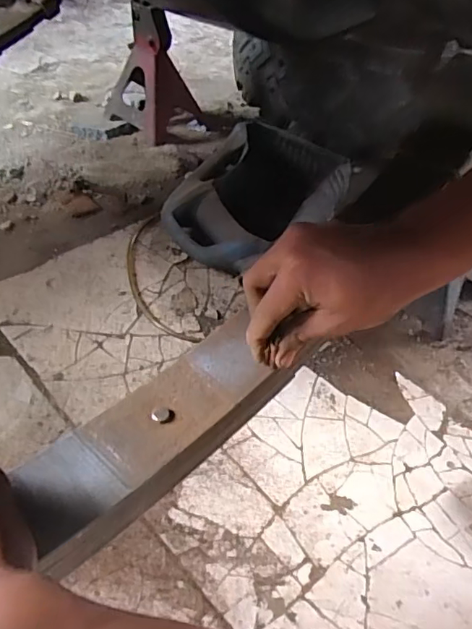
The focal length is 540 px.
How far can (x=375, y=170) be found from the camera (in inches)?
44.68

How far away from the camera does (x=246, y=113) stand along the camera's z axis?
50.53 inches

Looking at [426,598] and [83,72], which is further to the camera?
[83,72]

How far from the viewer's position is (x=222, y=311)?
0.817m

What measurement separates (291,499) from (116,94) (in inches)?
36.55

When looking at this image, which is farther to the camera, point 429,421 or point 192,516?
point 429,421

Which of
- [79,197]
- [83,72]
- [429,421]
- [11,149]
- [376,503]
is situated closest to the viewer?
[376,503]

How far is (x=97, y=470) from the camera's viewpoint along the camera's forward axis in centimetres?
34.1

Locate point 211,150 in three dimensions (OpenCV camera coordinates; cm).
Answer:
(-5.1, -33.7, 110.2)

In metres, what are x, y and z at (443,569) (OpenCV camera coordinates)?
(0.214, 0.263, 0.558)

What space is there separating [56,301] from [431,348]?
555 millimetres

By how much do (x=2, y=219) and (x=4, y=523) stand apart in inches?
29.31

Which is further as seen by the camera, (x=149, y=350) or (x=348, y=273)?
(x=149, y=350)

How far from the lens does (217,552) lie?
562 millimetres

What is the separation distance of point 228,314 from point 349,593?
0.416 meters

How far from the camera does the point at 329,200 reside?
0.876 metres

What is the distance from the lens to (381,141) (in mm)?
1086

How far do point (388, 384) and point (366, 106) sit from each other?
57.6cm

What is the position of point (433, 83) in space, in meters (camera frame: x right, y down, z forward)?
(0.197, -0.231, 0.529)

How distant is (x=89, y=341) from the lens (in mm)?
744

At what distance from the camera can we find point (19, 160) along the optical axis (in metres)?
1.042

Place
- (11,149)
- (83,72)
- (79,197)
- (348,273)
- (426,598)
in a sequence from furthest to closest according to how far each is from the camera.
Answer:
(83,72) > (11,149) > (79,197) > (426,598) > (348,273)

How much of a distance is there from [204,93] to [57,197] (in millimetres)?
699
